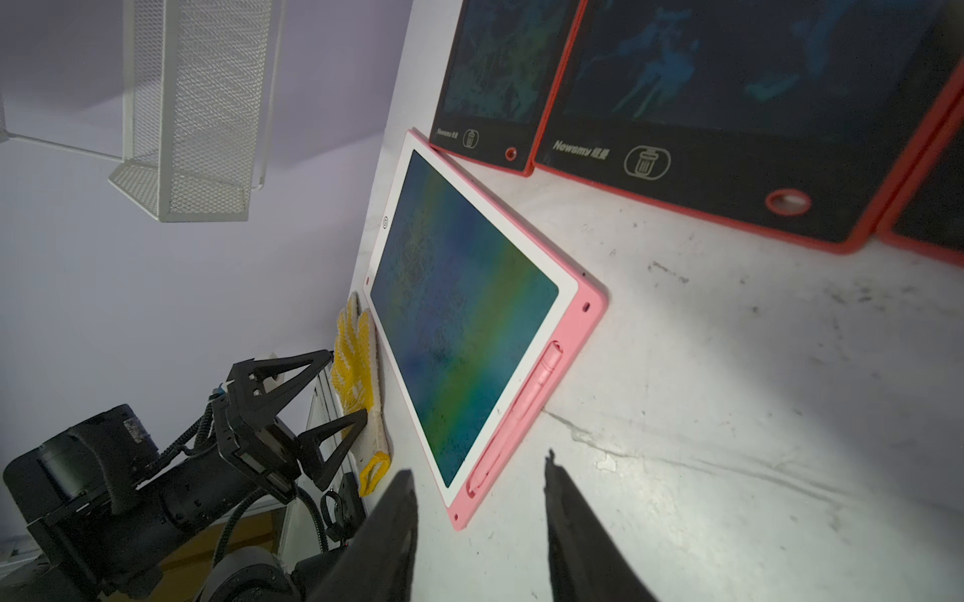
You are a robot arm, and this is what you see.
<question>If we only count the gripper's forward direction, how far is the pink-and-white writing tablet @ 459,334 from the fingertips?</question>
<answer>6.0 inches</answer>
<question>Give me the side offset to the pink-and-white writing tablet @ 459,334, measured from the fingertips.</question>
<answer>0.5 inches to the left</answer>
